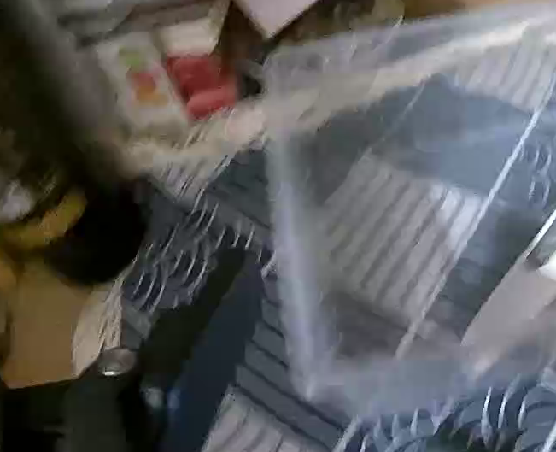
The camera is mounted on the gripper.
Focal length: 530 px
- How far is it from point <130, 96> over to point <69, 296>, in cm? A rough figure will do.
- 12 cm
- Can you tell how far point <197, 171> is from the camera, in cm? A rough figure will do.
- 30 cm
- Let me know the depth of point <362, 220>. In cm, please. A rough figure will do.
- 26 cm
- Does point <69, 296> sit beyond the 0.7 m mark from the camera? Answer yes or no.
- No
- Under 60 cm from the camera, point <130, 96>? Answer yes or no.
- Yes
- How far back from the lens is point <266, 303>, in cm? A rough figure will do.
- 25 cm
